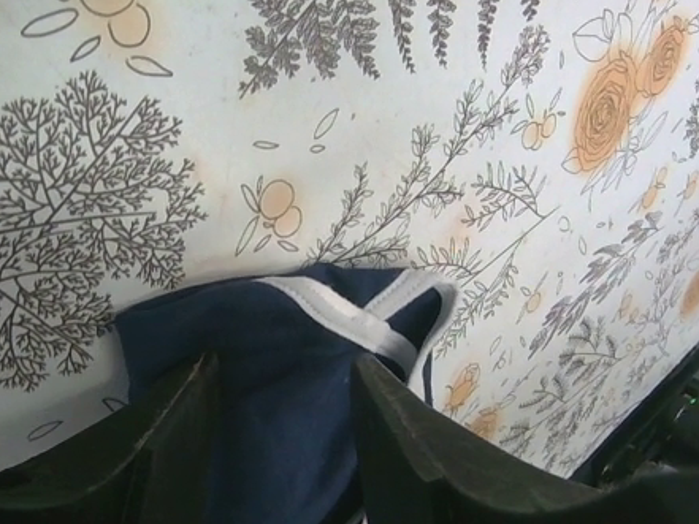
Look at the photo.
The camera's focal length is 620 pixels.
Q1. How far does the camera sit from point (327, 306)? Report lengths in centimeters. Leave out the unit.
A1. 16.4

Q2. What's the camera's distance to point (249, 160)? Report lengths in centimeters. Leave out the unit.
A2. 14.0

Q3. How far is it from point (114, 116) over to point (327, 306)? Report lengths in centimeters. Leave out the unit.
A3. 7.4

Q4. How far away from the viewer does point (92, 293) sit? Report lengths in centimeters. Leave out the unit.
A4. 12.4

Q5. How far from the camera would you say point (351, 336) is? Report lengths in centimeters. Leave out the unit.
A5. 17.5

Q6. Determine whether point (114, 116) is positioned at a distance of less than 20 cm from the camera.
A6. Yes

